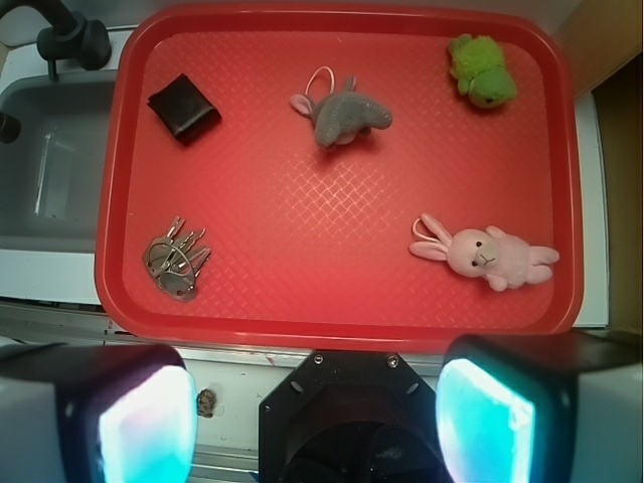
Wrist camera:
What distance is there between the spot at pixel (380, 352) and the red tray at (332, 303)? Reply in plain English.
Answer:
It comes to 5.6 centimeters.
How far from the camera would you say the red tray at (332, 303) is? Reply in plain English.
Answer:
It's about 28.4 centimeters away.
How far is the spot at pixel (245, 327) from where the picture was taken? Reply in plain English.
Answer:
About 27.4 centimeters.
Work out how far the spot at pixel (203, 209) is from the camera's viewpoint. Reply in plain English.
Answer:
About 29.4 centimeters.
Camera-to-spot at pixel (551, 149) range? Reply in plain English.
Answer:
Estimated at 29.1 centimeters.
